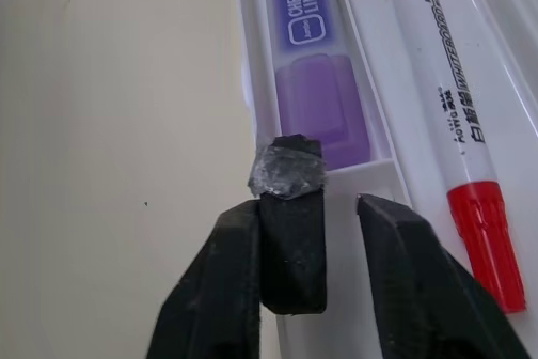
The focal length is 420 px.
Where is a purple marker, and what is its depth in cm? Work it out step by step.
Pixel: (319, 104)
Edge pixels: (273, 55), (343, 39)
Apparent size = sqrt((343 - 273)**2 + (55 - 39)**2) = 72 px
True size ~ 2.4 cm
Depth = focal length * true size / apparent size = 420 * 2.4 / 72 = 14.0 cm
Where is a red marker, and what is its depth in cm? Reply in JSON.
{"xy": [475, 199], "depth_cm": 11.2}
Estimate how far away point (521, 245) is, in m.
0.118
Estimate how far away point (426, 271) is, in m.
0.069
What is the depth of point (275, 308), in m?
0.089
